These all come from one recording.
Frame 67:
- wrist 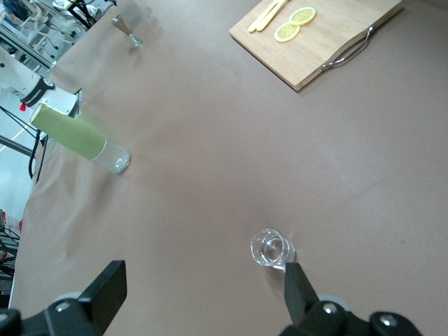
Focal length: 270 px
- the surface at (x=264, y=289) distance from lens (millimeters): 392
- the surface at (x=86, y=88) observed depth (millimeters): 1140
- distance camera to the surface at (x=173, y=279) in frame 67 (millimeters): 482
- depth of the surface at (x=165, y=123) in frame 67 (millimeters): 714
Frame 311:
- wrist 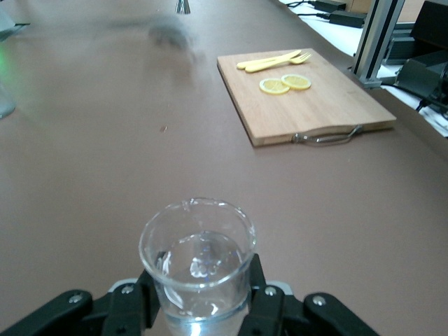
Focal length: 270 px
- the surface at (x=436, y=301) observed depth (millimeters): 242
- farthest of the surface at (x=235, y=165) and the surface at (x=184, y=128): surface at (x=184, y=128)
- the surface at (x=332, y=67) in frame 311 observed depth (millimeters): 573
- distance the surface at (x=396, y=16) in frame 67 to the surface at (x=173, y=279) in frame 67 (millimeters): 625
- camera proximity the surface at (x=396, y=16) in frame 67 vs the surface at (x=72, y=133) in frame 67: surface at (x=396, y=16) in frame 67
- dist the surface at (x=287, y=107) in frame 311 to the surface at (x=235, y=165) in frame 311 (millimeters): 156
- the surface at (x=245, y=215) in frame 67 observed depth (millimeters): 464
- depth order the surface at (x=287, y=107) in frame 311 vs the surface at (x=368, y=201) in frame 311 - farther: surface at (x=287, y=107) in frame 311
